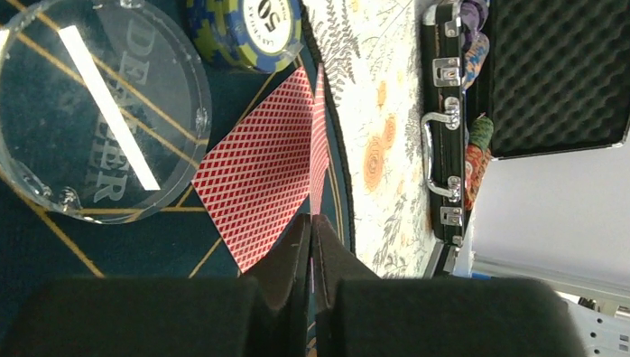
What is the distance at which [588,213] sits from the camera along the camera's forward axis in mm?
721

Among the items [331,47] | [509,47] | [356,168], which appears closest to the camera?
[331,47]

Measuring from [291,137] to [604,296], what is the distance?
87.8 cm

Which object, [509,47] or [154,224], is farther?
[509,47]

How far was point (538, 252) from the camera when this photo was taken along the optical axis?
83.0cm

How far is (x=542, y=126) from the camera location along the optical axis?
0.606 m

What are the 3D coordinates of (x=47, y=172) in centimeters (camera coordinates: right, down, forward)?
(-6.7, -0.2, 9.6)

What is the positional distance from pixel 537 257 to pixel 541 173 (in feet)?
0.738

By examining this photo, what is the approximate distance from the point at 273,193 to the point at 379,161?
0.497 ft

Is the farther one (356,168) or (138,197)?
(356,168)

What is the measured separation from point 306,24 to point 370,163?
13.6 cm

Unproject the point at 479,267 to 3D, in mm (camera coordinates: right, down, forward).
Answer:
(389, 208, 915)

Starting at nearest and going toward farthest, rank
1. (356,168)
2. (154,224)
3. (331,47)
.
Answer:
(154,224), (331,47), (356,168)

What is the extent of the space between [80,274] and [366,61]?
8.77 inches

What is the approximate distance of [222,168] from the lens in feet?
0.510

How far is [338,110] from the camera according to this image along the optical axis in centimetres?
23.2

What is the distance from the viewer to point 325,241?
11.0 centimetres

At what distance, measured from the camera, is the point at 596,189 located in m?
0.686

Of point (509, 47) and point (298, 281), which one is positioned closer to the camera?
point (298, 281)

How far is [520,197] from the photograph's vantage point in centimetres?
76.8

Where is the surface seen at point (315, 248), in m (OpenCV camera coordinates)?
(0.000, 0.019, 0.108)

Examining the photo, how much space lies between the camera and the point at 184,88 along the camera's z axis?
12.6cm

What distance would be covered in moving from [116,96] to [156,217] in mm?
44
